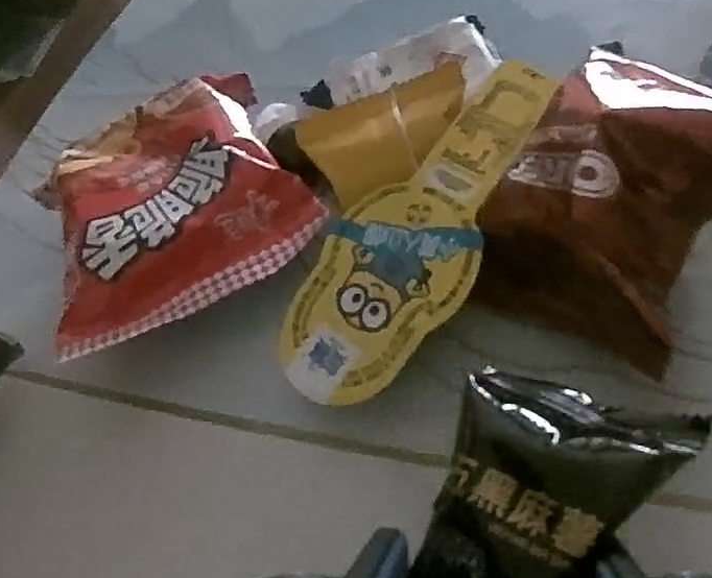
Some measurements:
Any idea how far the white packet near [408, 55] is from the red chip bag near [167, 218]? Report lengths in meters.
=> Roughly 0.107 meters
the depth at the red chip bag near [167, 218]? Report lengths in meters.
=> Roughly 0.260 meters
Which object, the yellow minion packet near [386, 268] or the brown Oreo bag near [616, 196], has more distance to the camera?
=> The yellow minion packet
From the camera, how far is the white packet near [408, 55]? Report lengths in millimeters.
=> Roughly 284 millimeters
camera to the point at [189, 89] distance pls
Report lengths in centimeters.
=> Roughly 29.4 centimeters
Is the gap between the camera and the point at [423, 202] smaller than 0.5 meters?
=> Yes
